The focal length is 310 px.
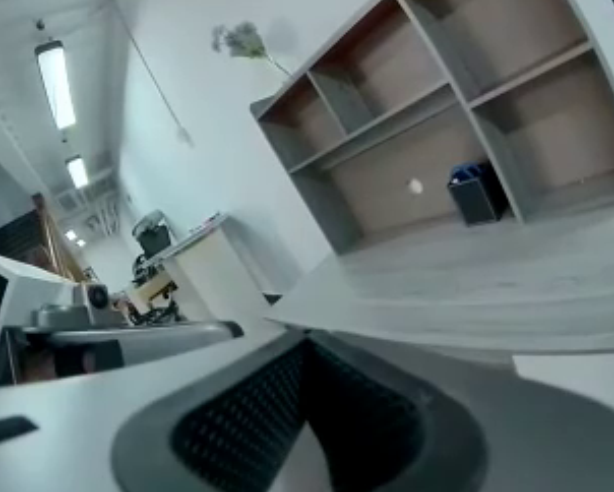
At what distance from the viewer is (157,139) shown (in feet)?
6.04

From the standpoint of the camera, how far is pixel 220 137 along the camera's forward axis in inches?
49.04

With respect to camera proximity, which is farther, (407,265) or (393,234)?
(393,234)

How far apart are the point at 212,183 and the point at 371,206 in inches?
40.61

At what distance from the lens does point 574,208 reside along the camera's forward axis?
15.81 inches

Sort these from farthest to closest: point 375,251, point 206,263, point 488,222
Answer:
point 206,263
point 375,251
point 488,222

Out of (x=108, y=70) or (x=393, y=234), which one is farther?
(x=108, y=70)

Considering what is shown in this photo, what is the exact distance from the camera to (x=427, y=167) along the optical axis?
64.8 centimetres

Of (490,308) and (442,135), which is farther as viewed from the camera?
(442,135)

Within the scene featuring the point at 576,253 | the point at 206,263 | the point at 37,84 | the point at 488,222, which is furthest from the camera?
the point at 37,84

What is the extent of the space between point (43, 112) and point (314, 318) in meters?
2.86

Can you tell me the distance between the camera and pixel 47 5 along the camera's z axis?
1043mm

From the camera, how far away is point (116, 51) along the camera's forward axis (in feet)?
5.25

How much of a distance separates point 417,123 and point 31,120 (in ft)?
9.77

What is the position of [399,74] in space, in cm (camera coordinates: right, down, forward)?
(19.6, -35.0, 55.6)

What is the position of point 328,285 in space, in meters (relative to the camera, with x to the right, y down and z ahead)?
(0.051, 0.096, 0.747)

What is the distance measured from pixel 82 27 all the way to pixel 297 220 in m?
1.91

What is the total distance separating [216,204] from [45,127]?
2.09m

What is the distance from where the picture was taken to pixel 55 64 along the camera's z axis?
1218 millimetres

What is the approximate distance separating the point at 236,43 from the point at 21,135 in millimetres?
2706

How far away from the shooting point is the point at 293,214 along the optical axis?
1.18m

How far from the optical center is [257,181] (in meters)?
1.24

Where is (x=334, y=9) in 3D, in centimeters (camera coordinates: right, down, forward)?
(6.5, -53.1, 56.3)
